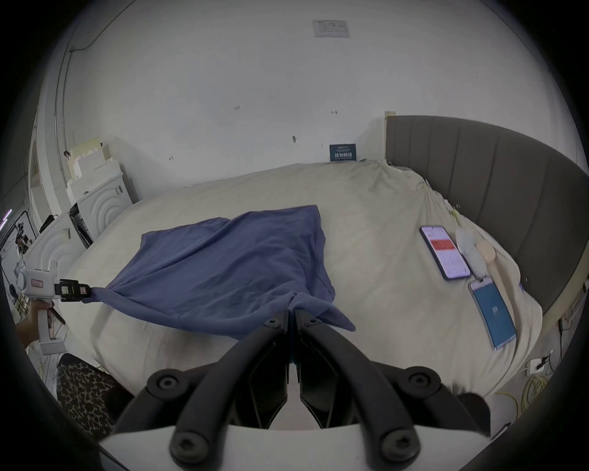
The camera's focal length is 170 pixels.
what depth is point (420, 338) at
roughly 18.4 centimetres
what depth is point (351, 130) at
roughly 94.4 centimetres
what depth is point (295, 284) at
roughly 26.7 centimetres
